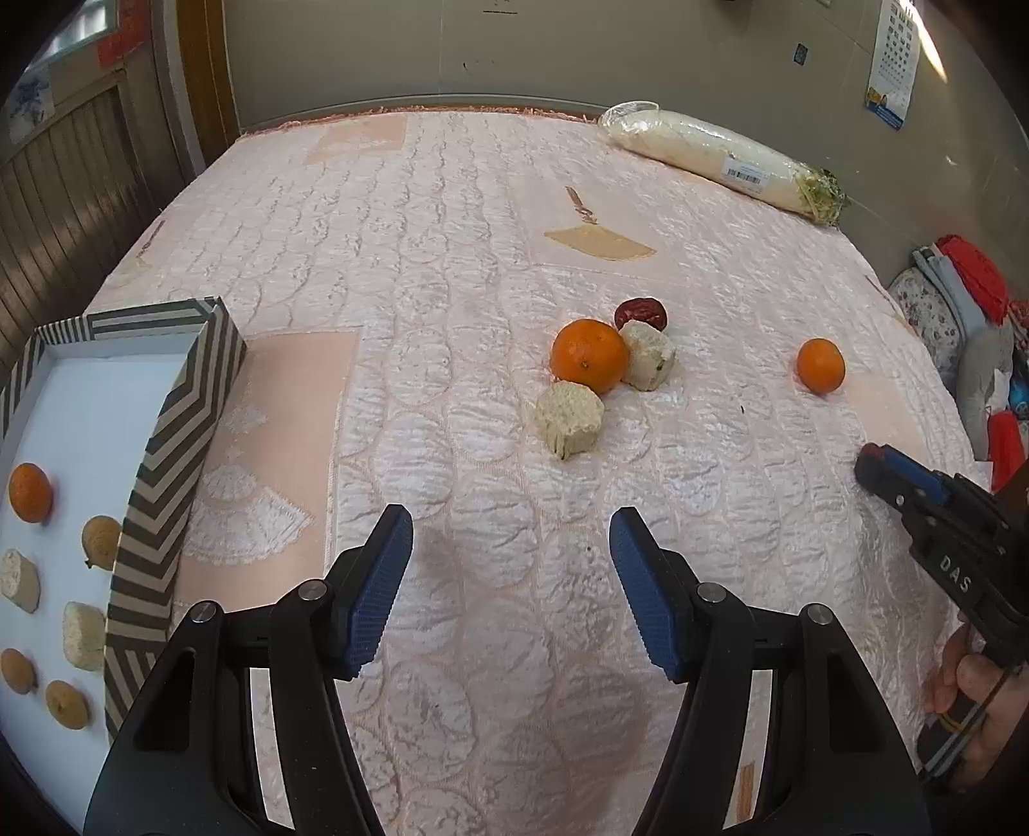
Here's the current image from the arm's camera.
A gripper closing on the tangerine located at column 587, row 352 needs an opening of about 3.2 cm.
